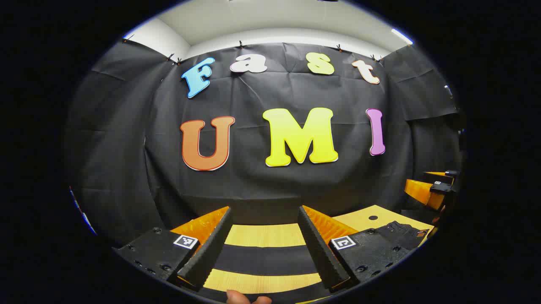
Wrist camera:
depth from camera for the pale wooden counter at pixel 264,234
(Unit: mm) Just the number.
449
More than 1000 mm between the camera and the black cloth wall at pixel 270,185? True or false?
false
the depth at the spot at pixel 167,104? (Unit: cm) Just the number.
54.5
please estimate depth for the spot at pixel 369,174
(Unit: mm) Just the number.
609
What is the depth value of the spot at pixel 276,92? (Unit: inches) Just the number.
23.3
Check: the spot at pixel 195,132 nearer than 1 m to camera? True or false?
true
